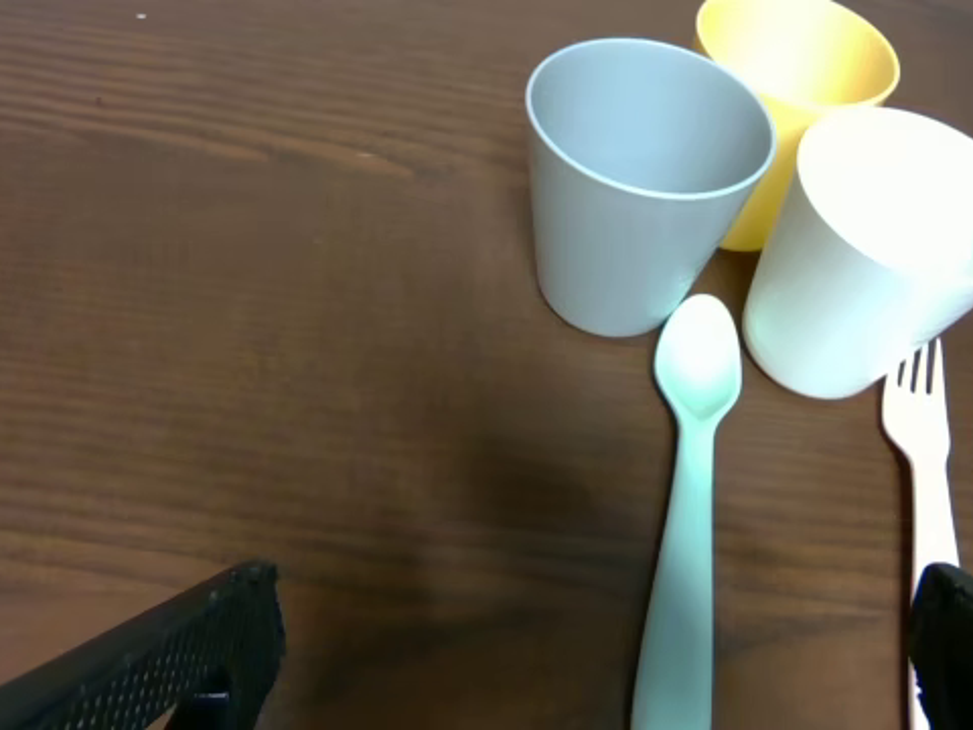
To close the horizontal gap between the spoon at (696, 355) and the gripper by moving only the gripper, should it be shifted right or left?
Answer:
right
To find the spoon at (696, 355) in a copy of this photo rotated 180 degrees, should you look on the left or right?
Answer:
left
